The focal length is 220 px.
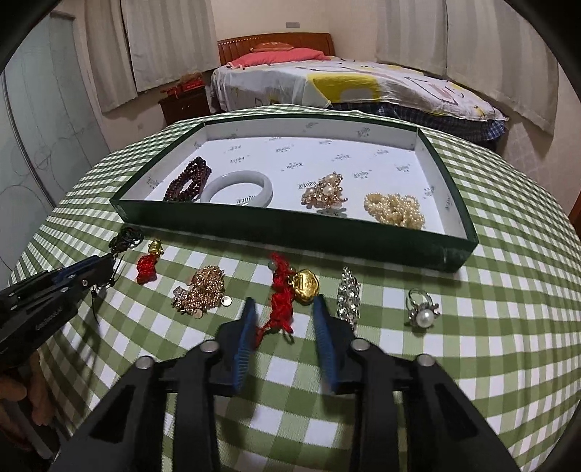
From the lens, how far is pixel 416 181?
0.200 m

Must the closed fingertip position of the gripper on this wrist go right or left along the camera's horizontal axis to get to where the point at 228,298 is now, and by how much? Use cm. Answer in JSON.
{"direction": "left", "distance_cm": 3.6}

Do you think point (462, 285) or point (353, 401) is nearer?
point (353, 401)

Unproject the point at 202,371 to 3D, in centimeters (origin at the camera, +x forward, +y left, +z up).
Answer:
(6.2, 2.7, -4.1)

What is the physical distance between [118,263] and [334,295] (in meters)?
0.194

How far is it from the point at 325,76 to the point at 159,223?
0.531 meters

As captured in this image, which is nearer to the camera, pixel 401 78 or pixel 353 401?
pixel 353 401

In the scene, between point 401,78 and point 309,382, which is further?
point 401,78

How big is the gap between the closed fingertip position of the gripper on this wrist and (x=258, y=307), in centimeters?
1.7

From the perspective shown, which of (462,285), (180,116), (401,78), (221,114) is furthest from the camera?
(180,116)

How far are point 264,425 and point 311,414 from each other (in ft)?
0.080

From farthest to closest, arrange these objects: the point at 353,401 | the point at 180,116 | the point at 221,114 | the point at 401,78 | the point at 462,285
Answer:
the point at 180,116 > the point at 401,78 > the point at 221,114 > the point at 462,285 > the point at 353,401

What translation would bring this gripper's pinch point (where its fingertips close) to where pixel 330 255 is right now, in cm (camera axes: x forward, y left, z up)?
(2.3, -3.2, 3.2)

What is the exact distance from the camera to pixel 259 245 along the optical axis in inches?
6.50

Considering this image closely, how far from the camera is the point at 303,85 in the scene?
1.449 ft

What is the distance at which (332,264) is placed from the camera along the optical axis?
14.8 centimetres

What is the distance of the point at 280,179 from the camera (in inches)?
8.60

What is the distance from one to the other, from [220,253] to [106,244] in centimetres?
15.4

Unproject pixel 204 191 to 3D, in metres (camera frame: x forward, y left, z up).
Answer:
(0.206, 0.077, 0.056)

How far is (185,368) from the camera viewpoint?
6.2 cm

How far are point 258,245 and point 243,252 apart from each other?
0.041ft

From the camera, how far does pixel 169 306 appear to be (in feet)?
0.453

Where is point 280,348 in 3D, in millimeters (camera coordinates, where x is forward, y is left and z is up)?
(115, 1, -55)

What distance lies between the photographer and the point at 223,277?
0.148 m

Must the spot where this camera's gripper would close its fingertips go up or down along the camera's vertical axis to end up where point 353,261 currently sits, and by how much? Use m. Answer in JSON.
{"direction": "up", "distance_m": 0.028}

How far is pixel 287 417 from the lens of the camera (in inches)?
3.49

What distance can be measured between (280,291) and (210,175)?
18.0 cm
